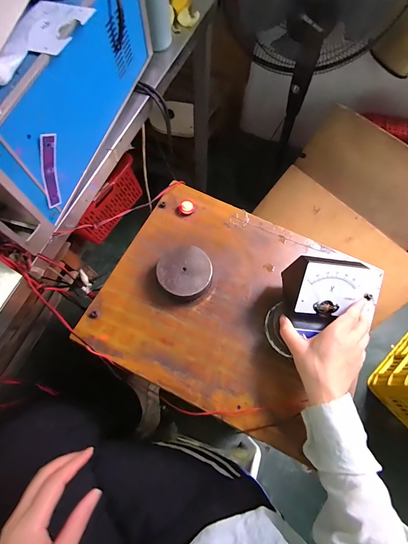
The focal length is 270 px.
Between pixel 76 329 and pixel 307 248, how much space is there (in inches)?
17.33

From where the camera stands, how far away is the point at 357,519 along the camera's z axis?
0.288 m

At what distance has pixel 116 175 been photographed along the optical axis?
3.048 feet

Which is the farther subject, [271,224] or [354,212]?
[354,212]

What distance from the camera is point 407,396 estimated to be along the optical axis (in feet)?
3.014

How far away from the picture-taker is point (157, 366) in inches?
16.99

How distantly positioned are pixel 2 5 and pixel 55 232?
24.8 centimetres

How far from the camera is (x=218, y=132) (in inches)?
56.30

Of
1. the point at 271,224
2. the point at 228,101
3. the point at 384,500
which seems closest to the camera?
the point at 384,500

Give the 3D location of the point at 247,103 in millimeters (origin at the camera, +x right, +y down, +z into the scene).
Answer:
(208, -798, 1303)

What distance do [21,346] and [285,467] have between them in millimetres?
965

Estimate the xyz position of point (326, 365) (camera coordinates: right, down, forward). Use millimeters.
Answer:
(157, 119, 350)

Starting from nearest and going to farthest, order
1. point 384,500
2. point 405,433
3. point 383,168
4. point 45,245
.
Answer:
point 384,500 → point 45,245 → point 383,168 → point 405,433

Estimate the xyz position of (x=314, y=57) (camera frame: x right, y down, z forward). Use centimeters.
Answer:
(34.1, -66.3, 84.8)

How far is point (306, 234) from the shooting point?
41.63 inches

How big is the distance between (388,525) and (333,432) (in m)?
0.095

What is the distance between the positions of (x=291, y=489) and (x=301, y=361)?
80.3 cm

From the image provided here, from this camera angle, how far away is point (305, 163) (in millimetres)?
1017

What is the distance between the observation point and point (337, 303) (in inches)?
16.16

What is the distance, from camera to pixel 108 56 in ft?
1.318

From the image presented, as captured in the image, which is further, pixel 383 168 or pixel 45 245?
pixel 383 168

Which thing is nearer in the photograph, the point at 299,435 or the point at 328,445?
the point at 328,445

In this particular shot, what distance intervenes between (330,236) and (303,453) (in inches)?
31.97
